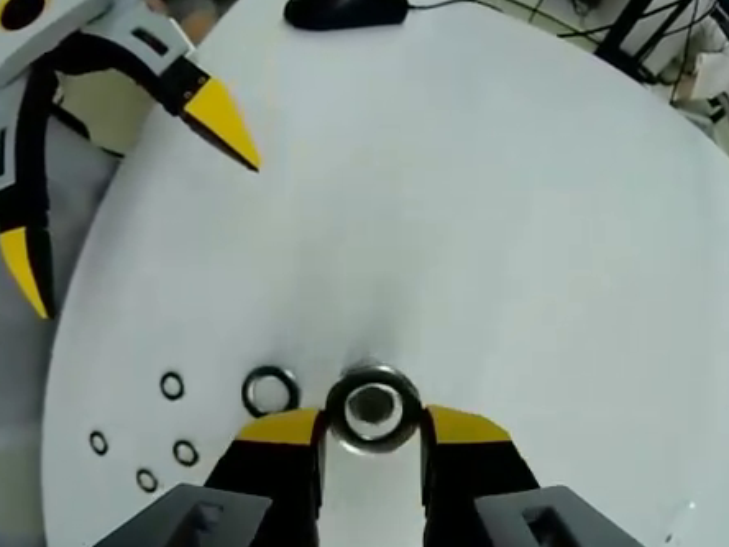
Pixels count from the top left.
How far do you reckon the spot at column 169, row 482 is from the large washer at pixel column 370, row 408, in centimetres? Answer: ~16.5cm.
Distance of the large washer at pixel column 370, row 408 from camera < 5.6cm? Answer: No.
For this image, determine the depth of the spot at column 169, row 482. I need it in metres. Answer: ~0.177m.
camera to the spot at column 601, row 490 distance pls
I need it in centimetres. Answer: ~18.5cm.
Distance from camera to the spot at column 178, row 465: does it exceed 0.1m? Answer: Yes.
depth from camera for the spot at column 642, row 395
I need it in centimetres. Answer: ~20.1cm.
